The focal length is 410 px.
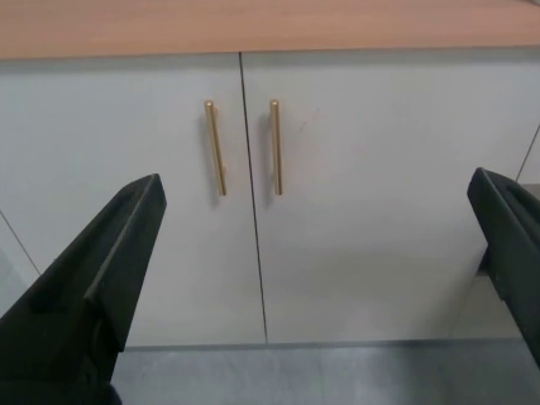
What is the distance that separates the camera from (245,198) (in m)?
0.609

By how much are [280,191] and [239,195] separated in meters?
0.069

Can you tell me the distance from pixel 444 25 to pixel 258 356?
0.836 m

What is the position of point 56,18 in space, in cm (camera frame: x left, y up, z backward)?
(27.0, 23.3, -52.2)

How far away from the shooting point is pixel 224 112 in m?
0.513

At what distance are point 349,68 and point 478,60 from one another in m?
0.153

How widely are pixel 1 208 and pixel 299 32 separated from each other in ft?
1.643

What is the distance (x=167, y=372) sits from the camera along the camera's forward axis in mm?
985

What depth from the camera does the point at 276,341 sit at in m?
0.897

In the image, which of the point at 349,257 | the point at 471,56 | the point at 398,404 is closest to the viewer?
the point at 471,56

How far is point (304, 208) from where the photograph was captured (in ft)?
2.049

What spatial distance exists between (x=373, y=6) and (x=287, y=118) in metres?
0.191

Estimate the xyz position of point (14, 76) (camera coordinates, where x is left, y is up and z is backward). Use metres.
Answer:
(0.295, 0.145, -0.479)

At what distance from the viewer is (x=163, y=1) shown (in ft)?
1.891

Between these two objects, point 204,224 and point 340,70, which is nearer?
point 340,70

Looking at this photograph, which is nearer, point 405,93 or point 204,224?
point 405,93

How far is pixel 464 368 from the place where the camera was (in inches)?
37.12

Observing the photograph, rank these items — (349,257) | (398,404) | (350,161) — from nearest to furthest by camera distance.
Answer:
(350,161), (349,257), (398,404)

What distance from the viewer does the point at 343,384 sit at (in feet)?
3.086

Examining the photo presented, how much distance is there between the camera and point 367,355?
993mm

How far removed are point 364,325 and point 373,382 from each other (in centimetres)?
18.6

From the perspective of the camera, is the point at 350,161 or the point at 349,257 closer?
the point at 350,161

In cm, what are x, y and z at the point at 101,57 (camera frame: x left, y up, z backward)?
(18.9, 16.3, -46.5)
